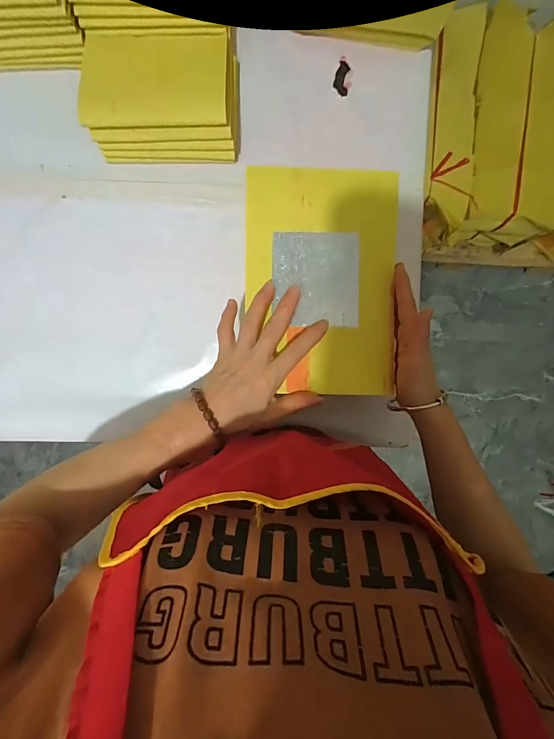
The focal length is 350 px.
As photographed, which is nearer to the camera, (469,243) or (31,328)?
(31,328)

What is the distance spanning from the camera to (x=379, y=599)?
175mm

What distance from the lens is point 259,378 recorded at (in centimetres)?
32.8

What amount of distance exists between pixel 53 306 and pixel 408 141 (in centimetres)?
50.2

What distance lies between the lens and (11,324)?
467 mm

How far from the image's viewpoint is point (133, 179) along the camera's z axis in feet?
1.49

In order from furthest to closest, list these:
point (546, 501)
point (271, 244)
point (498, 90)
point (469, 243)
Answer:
point (546, 501) > point (469, 243) > point (498, 90) > point (271, 244)

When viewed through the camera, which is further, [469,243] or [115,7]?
[469,243]

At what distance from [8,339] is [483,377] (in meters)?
1.49

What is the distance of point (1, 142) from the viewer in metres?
0.44

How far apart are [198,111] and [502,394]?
142.1 centimetres

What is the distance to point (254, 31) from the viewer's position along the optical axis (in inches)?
16.92

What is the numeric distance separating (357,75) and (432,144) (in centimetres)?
58.0

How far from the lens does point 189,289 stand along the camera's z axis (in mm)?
497

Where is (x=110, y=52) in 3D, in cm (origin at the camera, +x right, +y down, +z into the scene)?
(-17.7, -33.8, 37.8)

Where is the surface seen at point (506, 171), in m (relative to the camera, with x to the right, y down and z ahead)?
(0.569, -0.490, 0.877)

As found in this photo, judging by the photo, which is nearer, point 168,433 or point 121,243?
point 168,433

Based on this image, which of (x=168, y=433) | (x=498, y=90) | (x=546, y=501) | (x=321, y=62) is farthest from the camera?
(x=546, y=501)

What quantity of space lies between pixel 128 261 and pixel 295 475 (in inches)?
15.41

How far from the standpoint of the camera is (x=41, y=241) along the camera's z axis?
0.45 meters

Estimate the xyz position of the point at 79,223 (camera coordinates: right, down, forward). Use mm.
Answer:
(-252, -187, 454)

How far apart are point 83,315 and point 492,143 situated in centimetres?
100.3

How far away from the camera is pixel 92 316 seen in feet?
1.61
